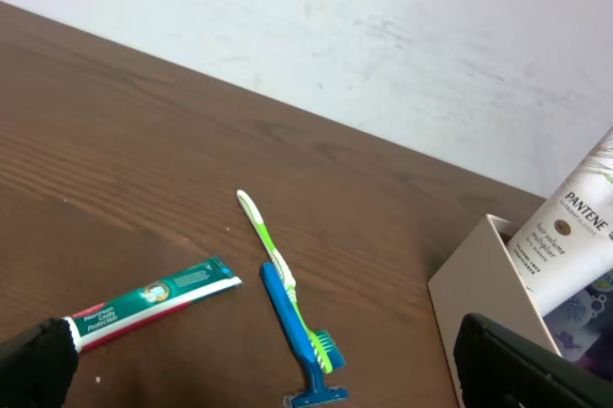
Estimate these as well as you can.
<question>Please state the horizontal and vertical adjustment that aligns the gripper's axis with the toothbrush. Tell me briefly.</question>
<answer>About 5.0 centimetres to the right and 14.6 centimetres down.</answer>
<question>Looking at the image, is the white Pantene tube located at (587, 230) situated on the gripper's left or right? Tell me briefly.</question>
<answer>My answer: right.</answer>
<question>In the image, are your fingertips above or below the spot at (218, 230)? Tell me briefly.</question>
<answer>In the image, the fingertips are below the spot at (218, 230).</answer>
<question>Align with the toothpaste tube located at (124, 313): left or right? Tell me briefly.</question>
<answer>Left, judging by the image.</answer>
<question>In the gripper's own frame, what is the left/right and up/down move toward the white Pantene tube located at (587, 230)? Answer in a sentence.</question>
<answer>The gripper should go 20.8 centimetres to the right and 5.7 centimetres down.</answer>
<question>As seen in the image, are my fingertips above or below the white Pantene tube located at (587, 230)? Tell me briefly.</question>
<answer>The fingertips appear below the white Pantene tube located at (587, 230) in the image.</answer>
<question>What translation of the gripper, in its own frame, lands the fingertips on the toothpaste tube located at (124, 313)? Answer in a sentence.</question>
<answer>The gripper should go 7.9 centimetres to the left, 9.8 centimetres down and 11.4 centimetres forward.</answer>
